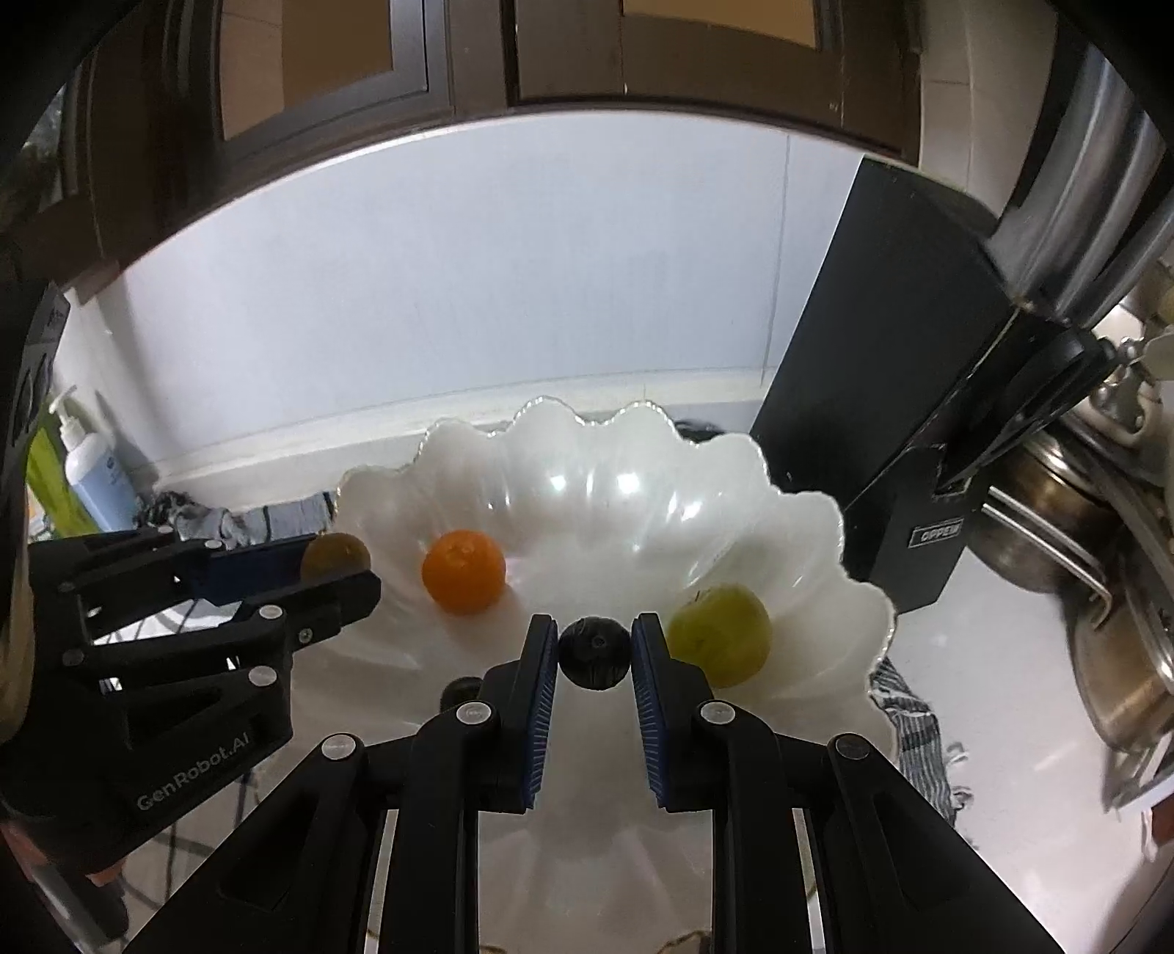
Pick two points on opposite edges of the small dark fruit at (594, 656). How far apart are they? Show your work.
Actual size ≈ 2.1 cm
Edge pixels: (593, 690), (596, 616)
Size in the image = sqrt((596 - 593)^2 + (690 - 616)^2) = 74 px
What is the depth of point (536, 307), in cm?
27.4
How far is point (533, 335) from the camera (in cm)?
28.8
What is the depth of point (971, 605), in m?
0.22
